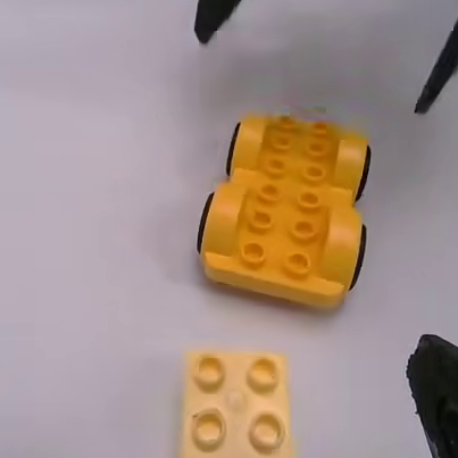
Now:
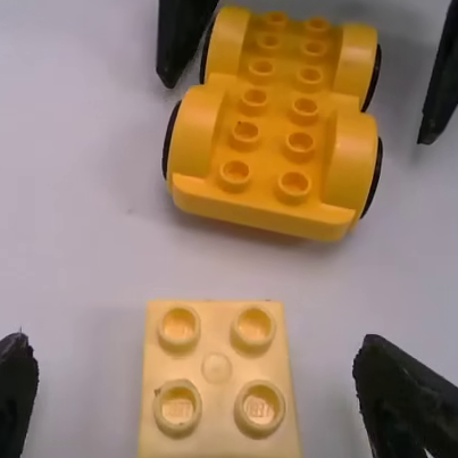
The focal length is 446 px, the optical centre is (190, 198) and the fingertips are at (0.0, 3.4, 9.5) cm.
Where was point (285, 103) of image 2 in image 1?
[293, 196]
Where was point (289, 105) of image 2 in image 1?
[296, 197]
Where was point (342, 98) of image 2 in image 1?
[339, 191]
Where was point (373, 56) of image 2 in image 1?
[363, 155]
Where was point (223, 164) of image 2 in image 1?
[244, 245]
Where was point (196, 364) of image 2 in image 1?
[222, 398]
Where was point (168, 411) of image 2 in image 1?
[202, 431]
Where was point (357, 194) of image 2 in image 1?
[345, 272]
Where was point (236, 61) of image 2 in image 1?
[256, 159]
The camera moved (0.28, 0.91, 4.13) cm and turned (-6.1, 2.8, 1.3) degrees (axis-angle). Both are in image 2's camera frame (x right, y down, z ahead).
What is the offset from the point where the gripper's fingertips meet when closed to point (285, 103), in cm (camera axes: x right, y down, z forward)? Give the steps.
In image 1: (293, 196)
Lens distortion: small
Corrected for the turn = (293, 196) rotated by (6.1, -2.8, -1.3) degrees = (270, 146)
Disparity in y = 146 - 103 = 43 px
Pixels from centre = 146 - 198 = -52 px
Depth = (focal length * move down - pixels from centre * move ahead) / disparity = (446 * 0.91 - (-52) * 4.13) / 43 = (405.86 - (-214.76)) / 43 = 620.62 / 43 = 14.4 cm
Right of the camera = (x - centre x) * depth / focal length = (285 - 190) * 14.4 / 446 = 3.1 cm
Down from the camera = (y - centre y) * depth / focal length = (103 - 198) * 14.4 / 446 = -3.1 cm
From the fingertips = (right, down, depth) - fingertips = (3.1, -3.1, 14.4) - (0.0, 3.4, 9.5) = (3.1, -6.5, 4.9) cm
Would the fingertips close on that exact spot? no
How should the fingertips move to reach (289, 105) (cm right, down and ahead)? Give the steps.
In image 1: (296, 197)
Lens distortion: small
Corrected for the turn = (296, 197) rotated by (6.1, -2.8, -1.3) degrees = (273, 147)
Disparity in y = 147 - 105 = 42 px
Pixels from centre = 147 - 198 = -51 px
Depth = (focal length * move down - pixels from centre * move ahead) / disparity = (446 * 0.91 - (-51) * 4.13) / 42 = (405.86 - (-210.63)) / 42 = 616.49 / 42 = 14.7 cm
Right of the camera = (x - centre x) * depth / focal length = (289 - 190) * 14.7 / 446 = 3.3 cm
Down from the camera = (y - centre y) * depth / focal length = (105 - 198) * 14.7 / 446 = -3.1 cm
From the fingertips = (right, down, depth) - fingertips = (3.3, -3.1, 14.7) - (0.0, 3.4, 9.5) = (3.3, -6.5, 5.2) cm
Would the fingertips close on that exact spot? no
